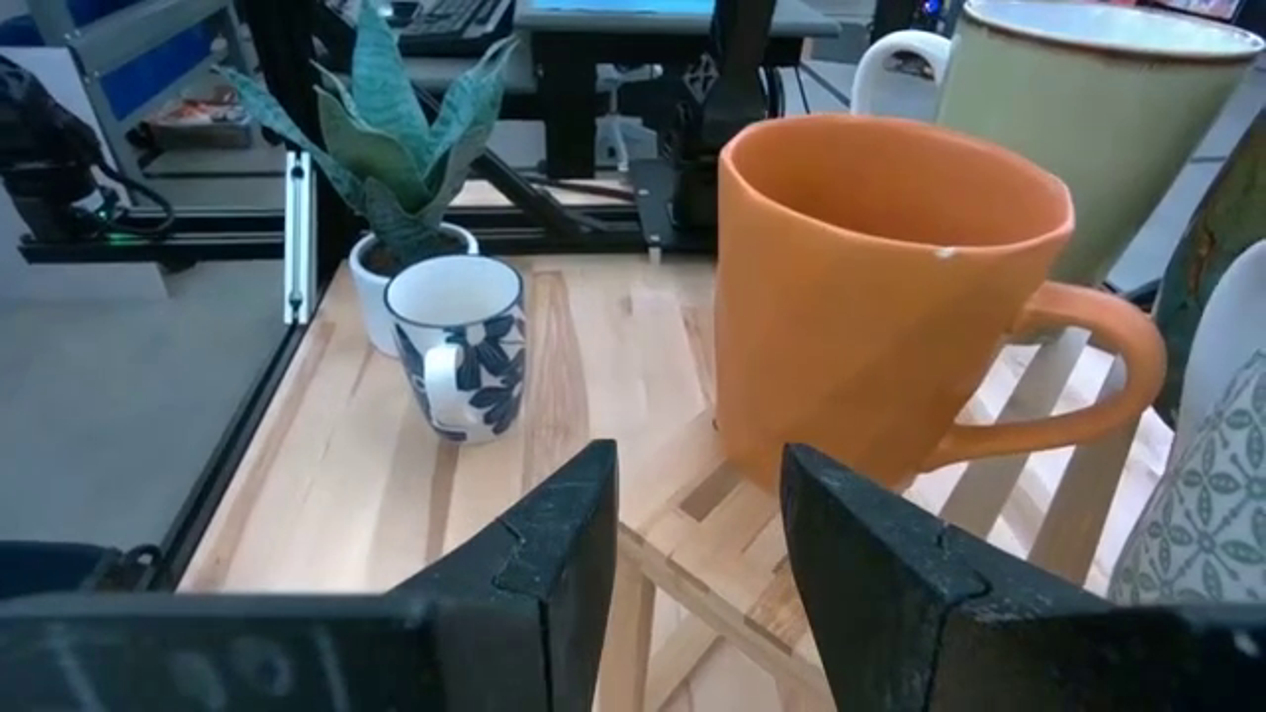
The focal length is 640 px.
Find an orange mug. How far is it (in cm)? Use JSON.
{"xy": [893, 295], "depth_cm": 14.7}
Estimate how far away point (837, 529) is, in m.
0.080
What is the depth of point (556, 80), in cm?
97.3
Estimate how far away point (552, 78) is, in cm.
97.1
